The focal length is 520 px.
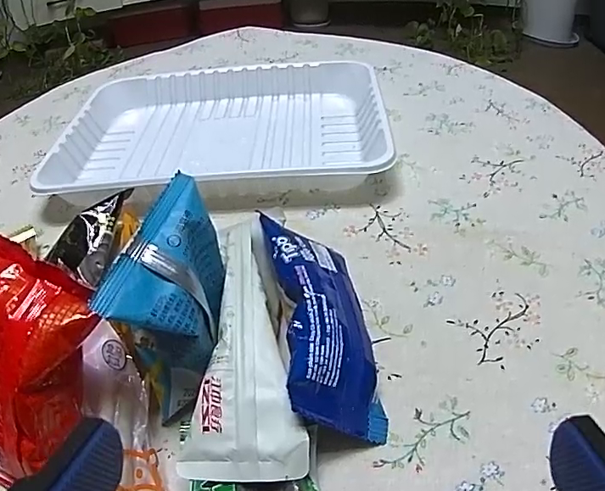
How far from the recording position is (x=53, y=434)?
0.641ft

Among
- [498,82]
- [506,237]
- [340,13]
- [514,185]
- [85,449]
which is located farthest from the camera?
[340,13]

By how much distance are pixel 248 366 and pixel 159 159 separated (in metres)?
0.27

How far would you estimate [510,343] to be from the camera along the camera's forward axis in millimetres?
264

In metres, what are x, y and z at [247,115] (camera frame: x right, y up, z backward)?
(-0.052, 0.121, -0.475)

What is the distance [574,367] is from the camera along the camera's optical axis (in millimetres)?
247

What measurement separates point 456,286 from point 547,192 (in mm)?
136

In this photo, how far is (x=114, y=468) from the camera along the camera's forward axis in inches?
3.90

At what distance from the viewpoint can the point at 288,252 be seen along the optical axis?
0.883 ft

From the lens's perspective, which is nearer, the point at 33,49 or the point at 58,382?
the point at 58,382

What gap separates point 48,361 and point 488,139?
381 millimetres

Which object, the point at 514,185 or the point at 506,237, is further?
the point at 514,185

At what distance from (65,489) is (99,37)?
7.449ft

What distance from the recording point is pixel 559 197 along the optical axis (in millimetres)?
361

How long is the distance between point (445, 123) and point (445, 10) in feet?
5.40

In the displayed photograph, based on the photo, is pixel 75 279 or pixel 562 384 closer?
pixel 75 279

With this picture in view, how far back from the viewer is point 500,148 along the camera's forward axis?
0.42m

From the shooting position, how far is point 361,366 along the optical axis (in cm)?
23.3

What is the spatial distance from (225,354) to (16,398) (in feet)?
0.31

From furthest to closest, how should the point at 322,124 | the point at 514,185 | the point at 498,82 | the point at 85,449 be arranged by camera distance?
1. the point at 498,82
2. the point at 322,124
3. the point at 514,185
4. the point at 85,449

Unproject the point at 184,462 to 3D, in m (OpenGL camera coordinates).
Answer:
(-0.051, -0.091, -0.203)

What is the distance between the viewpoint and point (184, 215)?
22.7cm

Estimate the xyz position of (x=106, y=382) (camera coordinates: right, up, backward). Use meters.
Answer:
(-0.094, -0.064, -0.230)
